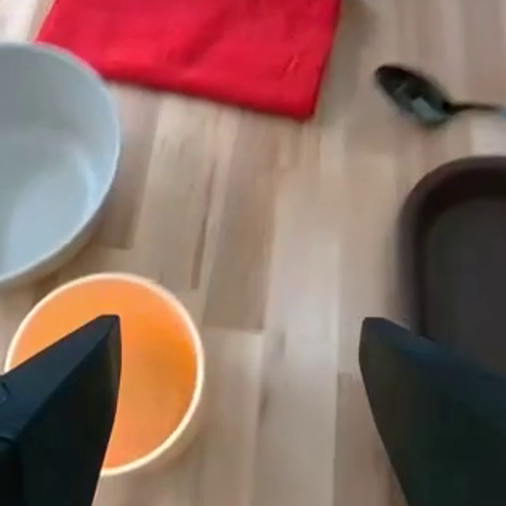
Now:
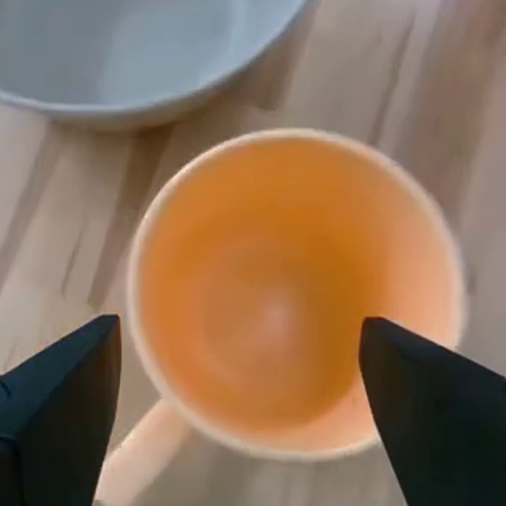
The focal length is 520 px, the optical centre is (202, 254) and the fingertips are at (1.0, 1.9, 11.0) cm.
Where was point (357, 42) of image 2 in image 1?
[179, 187]
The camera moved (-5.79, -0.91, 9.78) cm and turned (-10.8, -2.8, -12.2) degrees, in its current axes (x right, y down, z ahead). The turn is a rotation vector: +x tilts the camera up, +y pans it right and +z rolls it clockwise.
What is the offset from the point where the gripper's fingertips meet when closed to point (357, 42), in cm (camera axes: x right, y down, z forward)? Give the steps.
Match in image 1: (179, 187)
Lens distortion: small
Without the rotation = (179, 187) rotated by (10.8, 2.8, 12.2) degrees = (230, 84)
Disparity in x = 230 - 357 = -127 px
Pixels from centre = 230 - 202 = 28 px
Depth = (focal length * move right - pixels from centre * move ahead) / disparity = (520 * (-5.79) - 28 * 9.78) / (-127) = (-3010.8 - 273.84) / (-127) = -3284.64 / (-127) = 25.9 cm
Right of the camera = (x - centre x) * depth / focal length = (357 - 202) * 25.9 / 520 = 7.7 cm
Down from the camera = (y - centre y) * depth / focal length = (42 - 254) * 25.9 / 520 = -10.6 cm
Offset = (right, down, depth) - fingertips = (7.7, -10.6, 25.9) - (1.0, 1.9, 11.0) = (6.7, -12.5, 14.9) cm
Would closing now pinch that exact spot? no
